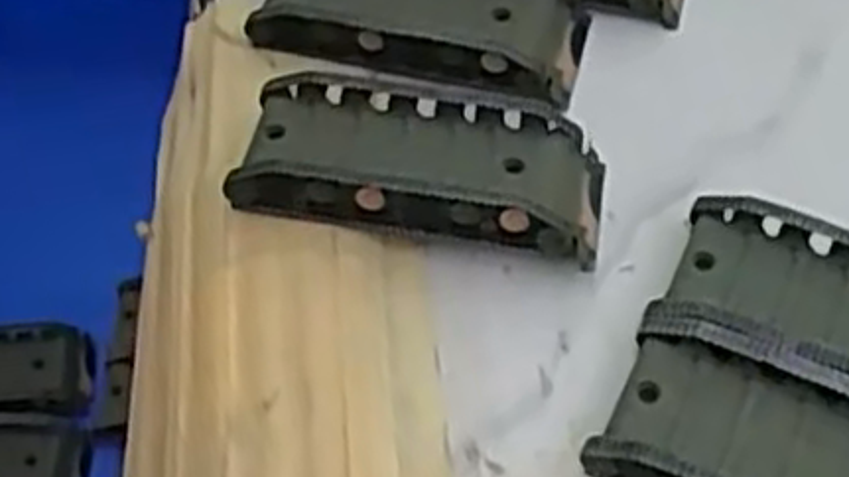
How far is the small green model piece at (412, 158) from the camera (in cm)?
36.2
